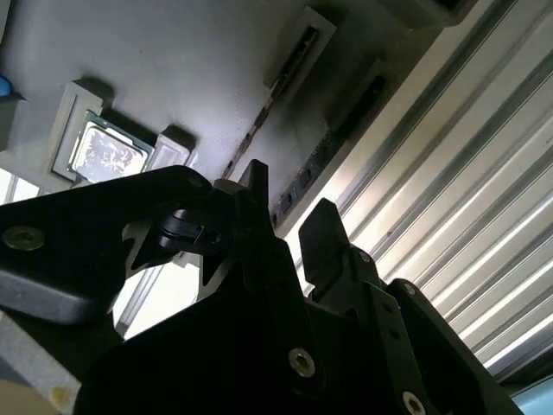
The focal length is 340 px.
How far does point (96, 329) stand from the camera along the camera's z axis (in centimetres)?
6.6

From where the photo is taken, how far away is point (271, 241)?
0.097 metres

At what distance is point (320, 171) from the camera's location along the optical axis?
0.565 feet

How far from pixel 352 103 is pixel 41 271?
0.131m

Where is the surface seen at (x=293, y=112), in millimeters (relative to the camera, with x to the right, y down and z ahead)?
(9, -48, 173)

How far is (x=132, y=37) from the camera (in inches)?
6.26

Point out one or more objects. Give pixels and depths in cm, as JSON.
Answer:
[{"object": "ram", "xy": [324, 151], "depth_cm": 17.1}]

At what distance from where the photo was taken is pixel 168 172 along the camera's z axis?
0.342 ft

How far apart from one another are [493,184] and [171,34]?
0.192 meters

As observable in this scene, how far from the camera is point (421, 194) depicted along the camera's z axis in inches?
7.94

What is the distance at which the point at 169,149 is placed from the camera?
0.573ft

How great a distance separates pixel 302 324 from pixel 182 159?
130mm

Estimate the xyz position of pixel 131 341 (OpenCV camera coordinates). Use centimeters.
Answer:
(-2.6, 2.5, 6.2)

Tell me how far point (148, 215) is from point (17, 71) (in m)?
0.140

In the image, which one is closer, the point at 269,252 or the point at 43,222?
the point at 43,222

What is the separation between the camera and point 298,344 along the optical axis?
66 mm

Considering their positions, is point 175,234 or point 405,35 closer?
point 175,234

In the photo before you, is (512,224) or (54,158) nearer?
(54,158)
